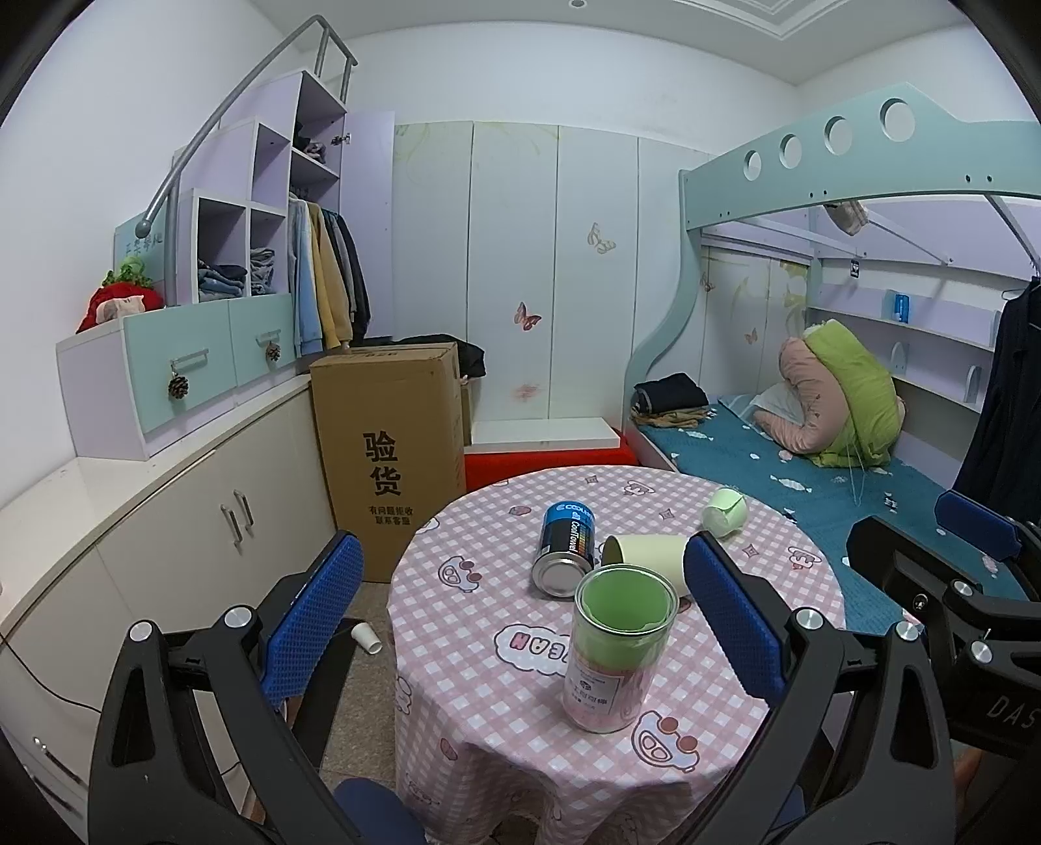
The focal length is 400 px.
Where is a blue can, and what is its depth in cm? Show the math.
Location: (569, 526)
Endpoints: (540, 543), (592, 555)
Apparent size = √((592 − 540)² + (555 − 543)²) = 53 px
True size ≈ 5.7 cm
Depth = focal length × true size ÷ apparent size = 400 × 5.7 ÷ 53 = 43.0 cm
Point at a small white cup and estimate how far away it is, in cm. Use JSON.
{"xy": [363, 632], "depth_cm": 112.0}
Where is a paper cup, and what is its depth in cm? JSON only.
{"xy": [659, 552], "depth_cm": 37.2}
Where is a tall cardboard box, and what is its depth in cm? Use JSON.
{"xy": [388, 406], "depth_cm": 116.7}
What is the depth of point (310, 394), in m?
1.169
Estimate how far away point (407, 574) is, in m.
0.447
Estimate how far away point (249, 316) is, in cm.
92.4
